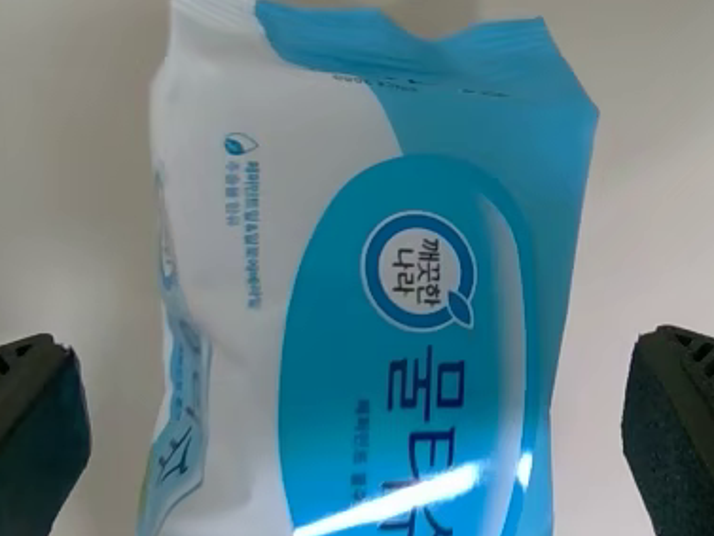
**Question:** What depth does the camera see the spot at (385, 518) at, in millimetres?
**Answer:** 111 millimetres

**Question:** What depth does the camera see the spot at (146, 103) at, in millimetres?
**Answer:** 154 millimetres

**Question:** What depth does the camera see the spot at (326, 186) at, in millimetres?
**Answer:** 110 millimetres

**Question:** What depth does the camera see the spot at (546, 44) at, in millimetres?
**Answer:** 137 millimetres

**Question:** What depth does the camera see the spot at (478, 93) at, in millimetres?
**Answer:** 118 millimetres

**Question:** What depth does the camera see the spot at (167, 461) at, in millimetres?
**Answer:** 117 millimetres

